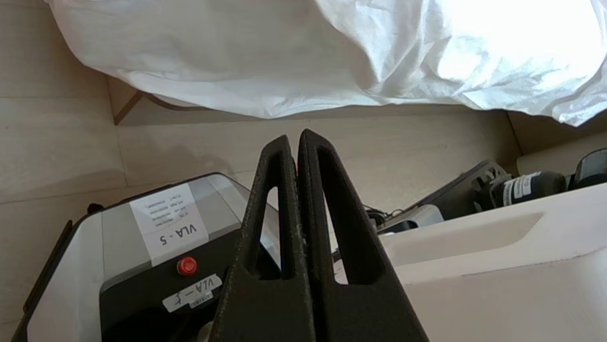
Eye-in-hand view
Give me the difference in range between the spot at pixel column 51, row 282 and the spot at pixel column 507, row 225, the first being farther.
approximately 0.196 m
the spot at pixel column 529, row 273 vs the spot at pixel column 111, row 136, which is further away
the spot at pixel column 111, row 136
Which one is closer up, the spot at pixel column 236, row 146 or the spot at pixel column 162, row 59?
the spot at pixel column 162, row 59
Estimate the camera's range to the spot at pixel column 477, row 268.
approximately 0.251 m
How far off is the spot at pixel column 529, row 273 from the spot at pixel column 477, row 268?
approximately 0.028 m
